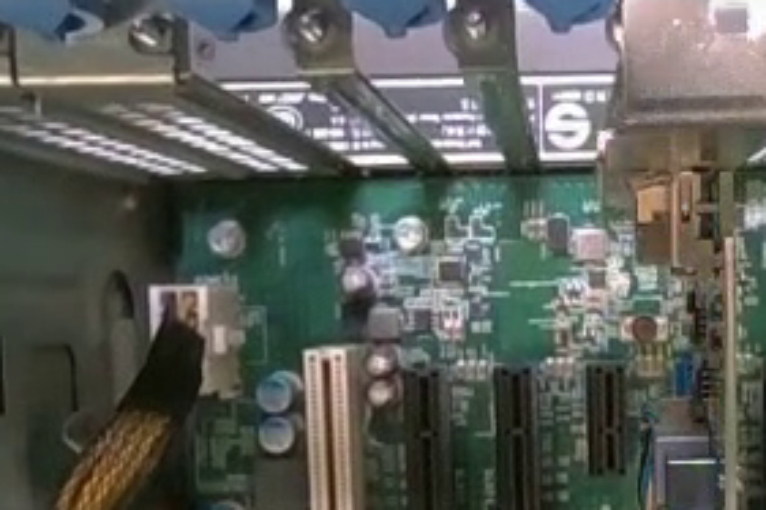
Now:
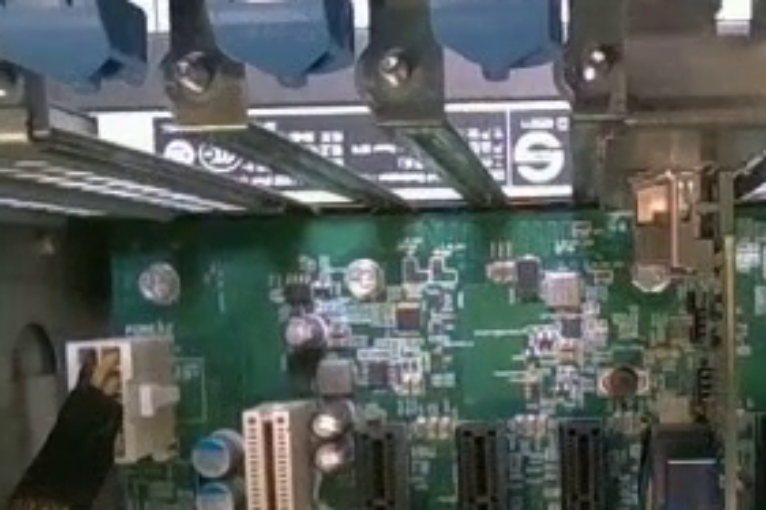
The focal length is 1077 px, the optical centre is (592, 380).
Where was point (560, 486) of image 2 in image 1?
[586, 422]
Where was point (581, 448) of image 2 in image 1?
[607, 385]
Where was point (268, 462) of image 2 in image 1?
[326, 396]
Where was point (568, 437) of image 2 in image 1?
[595, 376]
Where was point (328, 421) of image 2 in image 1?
[380, 360]
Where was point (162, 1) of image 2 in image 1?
out of view
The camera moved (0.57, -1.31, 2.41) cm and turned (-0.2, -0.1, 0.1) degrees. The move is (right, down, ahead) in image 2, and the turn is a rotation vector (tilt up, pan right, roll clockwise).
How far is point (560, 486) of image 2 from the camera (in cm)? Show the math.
Same point in image 1: (586, 422)
Lens distortion: small
With the camera's turn undone = (586, 422) rotated by (0.2, 0.1, -0.1) degrees = (588, 418)
Disparity in y = 418 - 486 = -68 px
Pixels from centre = 418 - 380 = 38 px
Depth = (focal length × move down - pixels from centre × move ahead) / disparity = (1077 × (-1.31) - 38 × 2.41) / (-68) = (-1410.87 - 91.58) / (-68) = -1502.45 / (-68) = 22.1 cm
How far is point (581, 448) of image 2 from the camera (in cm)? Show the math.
Same point in image 1: (607, 385)
Lens distortion: small
With the camera's turn undone = (607, 385) rotated by (0.2, 0.1, -0.1) degrees = (609, 381)
Disparity in y = 381 - 448 = -67 px
Pixels from centre = 381 - 380 = 1 px
Depth = (focal length × move down - pixels from centre × move ahead) / disparity = (1077 × (-1.31) - 1 × 2.41) / (-67) = (-1410.87 - 2.41) / (-67) = -1413.28 / (-67) = 21.1 cm
